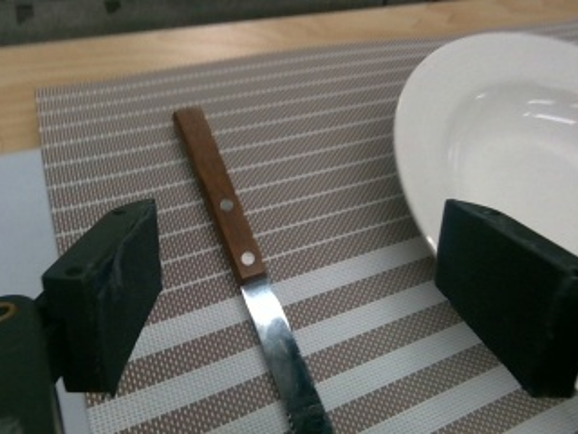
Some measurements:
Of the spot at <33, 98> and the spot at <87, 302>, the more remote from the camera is the spot at <33, 98>.
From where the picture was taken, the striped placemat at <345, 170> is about 21.9 cm away.
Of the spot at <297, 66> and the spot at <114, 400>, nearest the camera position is the spot at <114, 400>.
